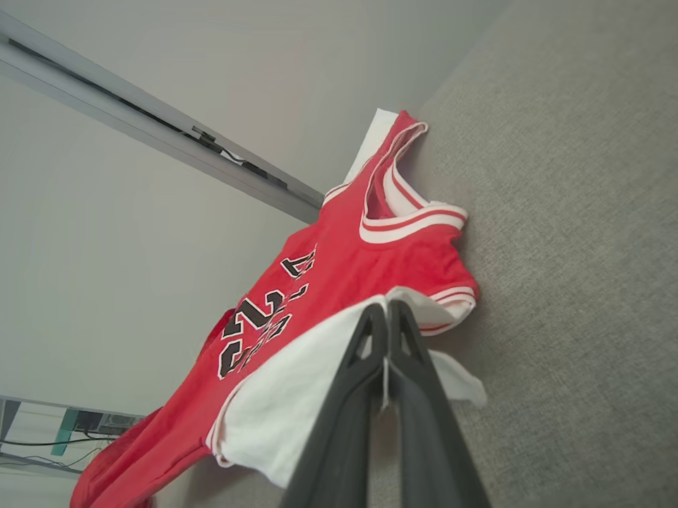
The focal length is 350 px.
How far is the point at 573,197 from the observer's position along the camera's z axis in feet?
0.537

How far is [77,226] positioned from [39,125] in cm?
18.8

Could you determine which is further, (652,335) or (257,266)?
(257,266)

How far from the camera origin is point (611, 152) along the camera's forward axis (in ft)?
0.516

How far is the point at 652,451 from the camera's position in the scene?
0.325 ft

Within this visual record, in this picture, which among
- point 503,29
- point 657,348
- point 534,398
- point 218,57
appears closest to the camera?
point 657,348

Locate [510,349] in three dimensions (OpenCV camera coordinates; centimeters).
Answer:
(8.0, 4.5, 15.4)

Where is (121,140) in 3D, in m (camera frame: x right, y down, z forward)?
(-0.331, -0.173, 0.565)

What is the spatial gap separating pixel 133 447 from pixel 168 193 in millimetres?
419

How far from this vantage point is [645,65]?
0.529ft

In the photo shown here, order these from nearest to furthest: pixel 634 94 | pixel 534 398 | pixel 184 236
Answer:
1. pixel 534 398
2. pixel 634 94
3. pixel 184 236

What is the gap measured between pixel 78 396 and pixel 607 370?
1301mm

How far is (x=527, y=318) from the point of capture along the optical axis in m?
0.154

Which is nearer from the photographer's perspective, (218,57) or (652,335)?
(652,335)

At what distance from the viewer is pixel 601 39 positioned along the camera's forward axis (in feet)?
0.631

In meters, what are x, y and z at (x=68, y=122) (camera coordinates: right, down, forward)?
(-0.392, -0.192, 0.540)

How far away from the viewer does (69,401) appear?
1058 millimetres

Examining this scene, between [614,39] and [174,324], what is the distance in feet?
3.050

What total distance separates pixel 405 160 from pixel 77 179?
0.557 m

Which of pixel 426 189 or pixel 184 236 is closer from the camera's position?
pixel 426 189

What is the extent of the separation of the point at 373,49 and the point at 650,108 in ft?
1.380

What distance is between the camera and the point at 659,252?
0.123m

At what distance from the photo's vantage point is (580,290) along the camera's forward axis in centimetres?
14.1
